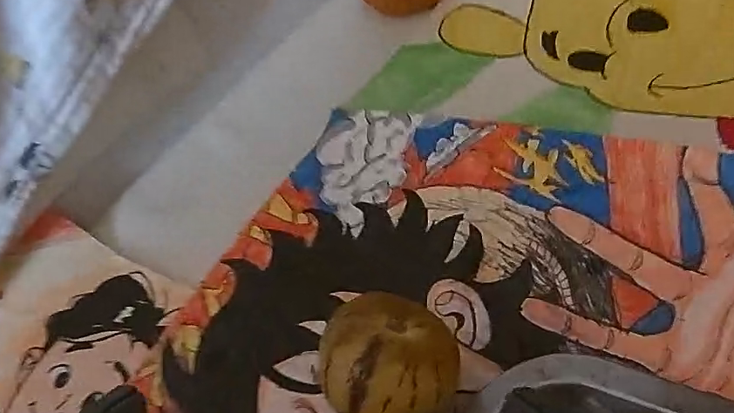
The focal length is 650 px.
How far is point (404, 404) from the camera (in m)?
0.200
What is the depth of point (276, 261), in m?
0.301
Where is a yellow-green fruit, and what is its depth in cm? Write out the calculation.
Position in the image: (391, 362)
Edge pixels: (320, 364), (459, 364)
Size in pixels = 459 - 320 = 139 px
True size: about 4.6 cm
Distance = focal length * true size / size in pixels = 650 * 4.6 / 139 = 21.5 cm
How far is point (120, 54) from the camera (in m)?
0.323
